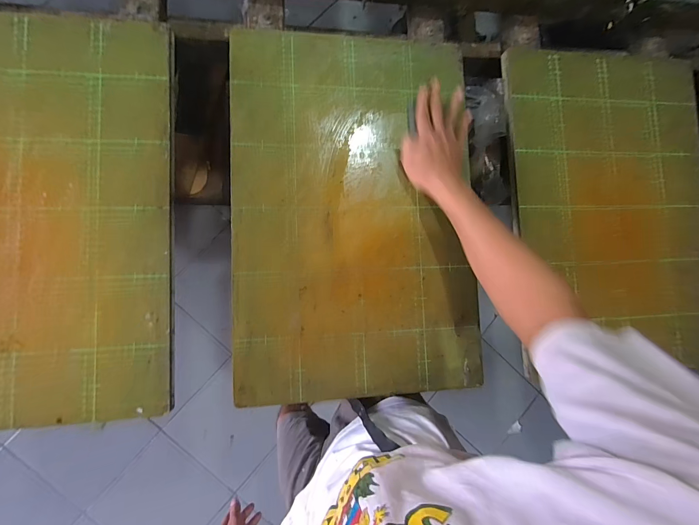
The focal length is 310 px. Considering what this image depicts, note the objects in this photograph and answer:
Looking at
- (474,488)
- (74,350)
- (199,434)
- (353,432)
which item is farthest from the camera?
(199,434)

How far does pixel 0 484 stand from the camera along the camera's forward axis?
124.8cm

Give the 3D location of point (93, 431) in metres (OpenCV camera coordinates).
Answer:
(-1.028, 0.676, 1.254)

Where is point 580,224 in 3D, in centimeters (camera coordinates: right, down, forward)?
(49.7, -8.2, 67.3)

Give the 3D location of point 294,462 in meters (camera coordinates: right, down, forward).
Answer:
(-0.116, 0.421, 0.659)

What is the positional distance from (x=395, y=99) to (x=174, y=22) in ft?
1.316

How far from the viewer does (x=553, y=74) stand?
576mm

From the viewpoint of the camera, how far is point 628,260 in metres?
0.583

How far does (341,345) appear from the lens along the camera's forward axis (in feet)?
1.611

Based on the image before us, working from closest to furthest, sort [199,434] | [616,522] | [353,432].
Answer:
[616,522] < [353,432] < [199,434]

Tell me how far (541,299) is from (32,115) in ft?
2.453

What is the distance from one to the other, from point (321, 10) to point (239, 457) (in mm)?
2061

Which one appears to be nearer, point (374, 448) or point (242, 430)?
point (374, 448)

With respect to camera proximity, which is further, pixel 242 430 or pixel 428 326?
pixel 242 430

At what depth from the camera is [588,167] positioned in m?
0.598

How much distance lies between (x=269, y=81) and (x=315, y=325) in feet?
1.312

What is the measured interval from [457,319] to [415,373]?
0.112 m

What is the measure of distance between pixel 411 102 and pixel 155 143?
0.417 metres

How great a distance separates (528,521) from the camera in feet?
0.684

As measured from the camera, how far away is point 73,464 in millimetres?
1236

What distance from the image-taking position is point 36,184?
1.478 feet

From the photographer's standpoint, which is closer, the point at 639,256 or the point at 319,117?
the point at 319,117

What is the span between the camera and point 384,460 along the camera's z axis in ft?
1.270
